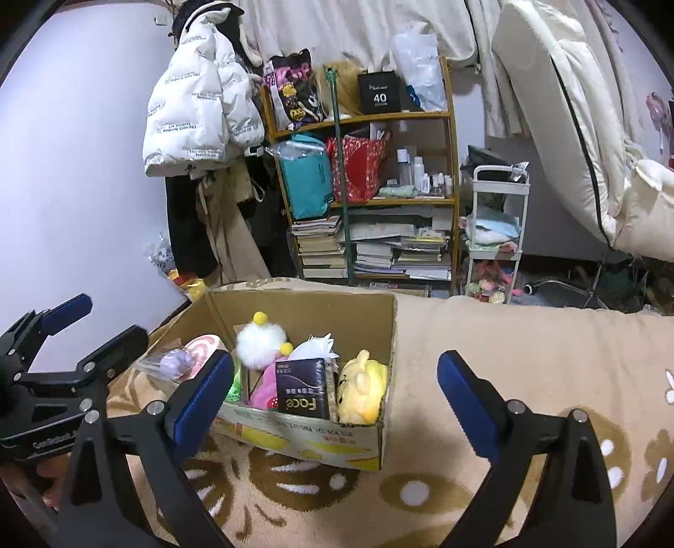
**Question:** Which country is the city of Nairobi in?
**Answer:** Nairobi is in Kenya.

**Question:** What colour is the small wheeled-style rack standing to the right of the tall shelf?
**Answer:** The rack is white.

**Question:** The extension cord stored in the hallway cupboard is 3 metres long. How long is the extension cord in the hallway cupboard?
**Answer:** The extension cord is 3 metres long.

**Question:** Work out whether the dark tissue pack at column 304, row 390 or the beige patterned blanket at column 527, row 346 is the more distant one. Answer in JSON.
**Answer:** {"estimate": "beige patterned blanket"}

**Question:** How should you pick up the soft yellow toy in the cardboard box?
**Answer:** Close your grip gently around its body and lift it straight up so it clears the side of the box.

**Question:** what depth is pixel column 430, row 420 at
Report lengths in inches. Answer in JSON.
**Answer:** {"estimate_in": 9.3}

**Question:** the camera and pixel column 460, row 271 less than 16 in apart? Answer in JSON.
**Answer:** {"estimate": false}

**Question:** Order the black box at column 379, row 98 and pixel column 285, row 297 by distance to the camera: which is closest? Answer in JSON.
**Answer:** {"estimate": "pixel column 285, row 297"}

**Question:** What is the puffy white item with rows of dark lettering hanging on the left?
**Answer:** A padded jacket

